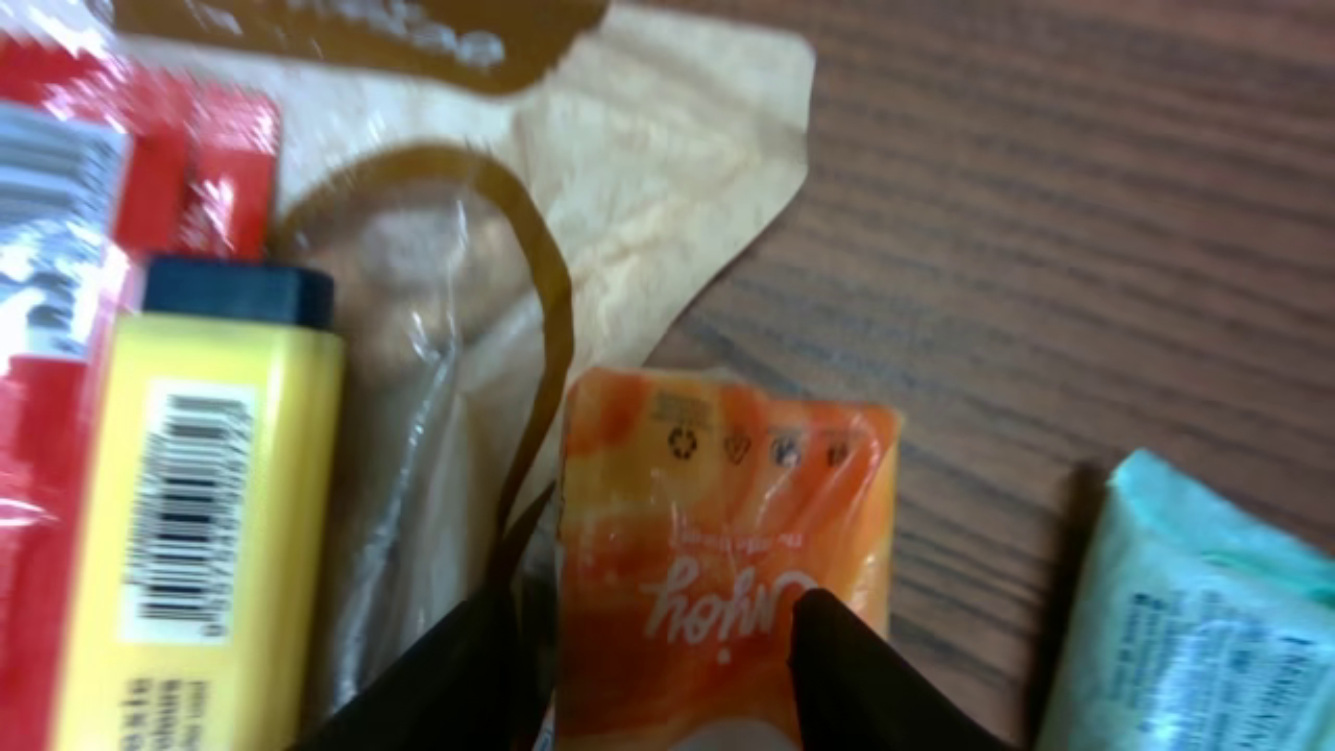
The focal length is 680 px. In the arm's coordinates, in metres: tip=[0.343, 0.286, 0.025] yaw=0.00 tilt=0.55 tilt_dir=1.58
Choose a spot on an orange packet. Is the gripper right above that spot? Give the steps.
Orange packet: pixel (731, 482)
Spot straight below the gripper: (660, 621)
Error right in the picture ≈ 0.010 m
Error up in the picture ≈ 0.020 m
Picture right, in the arm's axes = (cos(yaw), sin(yaw)) = (cos(0.00), sin(0.00)) = (1.000, 0.000)
Picture up, in the arm's axes = (-sin(yaw), cos(yaw)) = (0.000, 1.000)
Move = error right * picture right + error up * picture up = 0.010 * (1.000, 0.000) + 0.020 * (0.000, 1.000) = (0.010, 0.020) m
Target = tip + move = (0.343, 0.286) + (0.010, 0.020) = (0.353, 0.306) m
Length of the move = sqrt(0.010^2 + 0.020^2) = 0.022 m
Lined up (within 0.02 m)? 0.022 >= 0.02, so no
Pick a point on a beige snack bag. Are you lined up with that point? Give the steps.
Beige snack bag: pixel (512, 128)
Spot straight below the gripper: (660, 621)
Error right in the picture ≈ -0.021 m
Error up in the picture ≈ 0.068 m
Picture right, in the arm's axes = (cos(yaw), sin(yaw)) = (cos(0.00), sin(0.00)) = (1.000, 0.000)
Picture up, in the arm's axes = (-sin(yaw), cos(yaw)) = (0.000, 1.000)
Move = error right * picture right + error up * picture up = -0.021 * (1.000, 0.000) + 0.068 * (0.000, 1.000) = (-0.021, 0.068) m
Target = tip + move = (0.343, 0.286) + (-0.021, 0.068) = (0.322, 0.354) m
Length of the move = sqrt((-0.021)^2 + 0.068^2) = 0.071 m
Lined up (within 0.02 m)? 0.071 >= 0.02, so no
